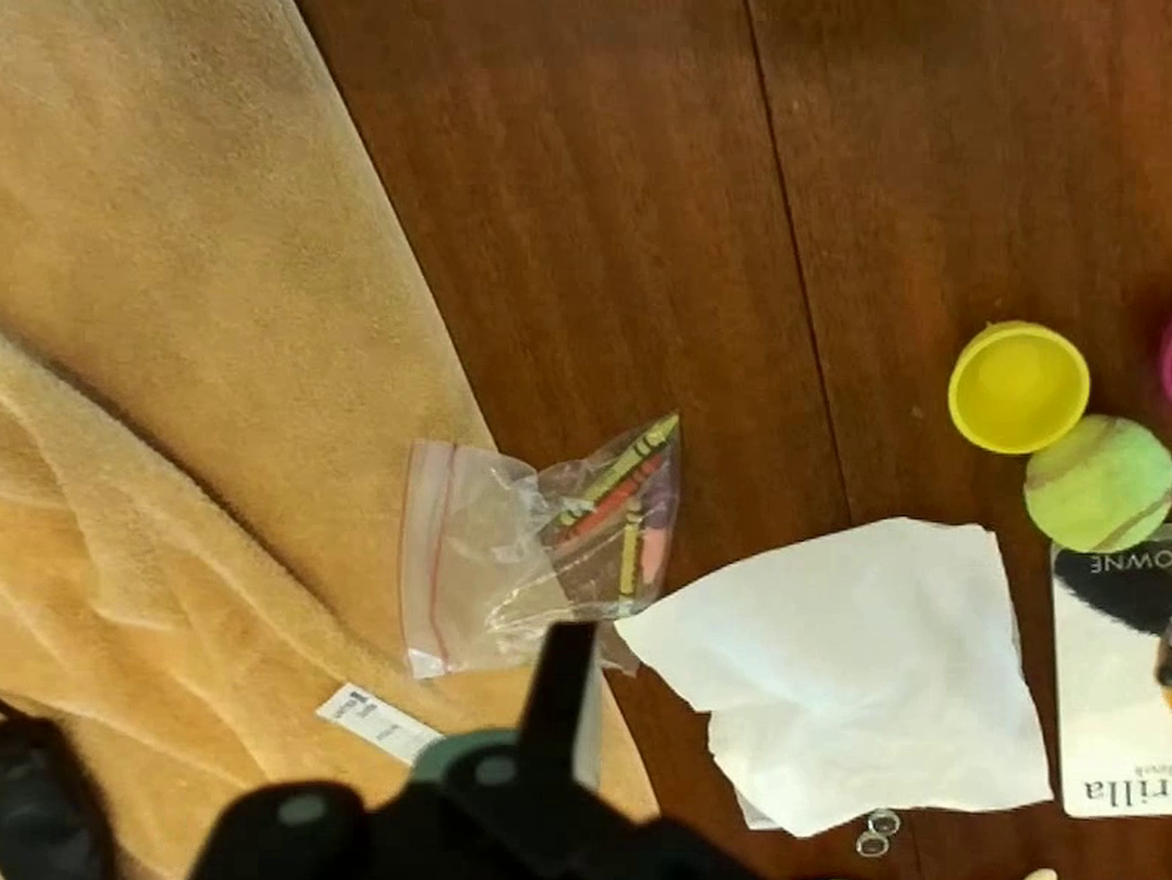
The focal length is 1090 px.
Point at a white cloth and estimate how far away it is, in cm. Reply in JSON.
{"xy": [840, 643], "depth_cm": 57.4}
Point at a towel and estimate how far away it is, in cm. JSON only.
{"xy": [101, 371], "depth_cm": 54.8}
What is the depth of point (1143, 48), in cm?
42.3
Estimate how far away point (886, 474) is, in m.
0.532
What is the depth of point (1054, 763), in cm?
60.2
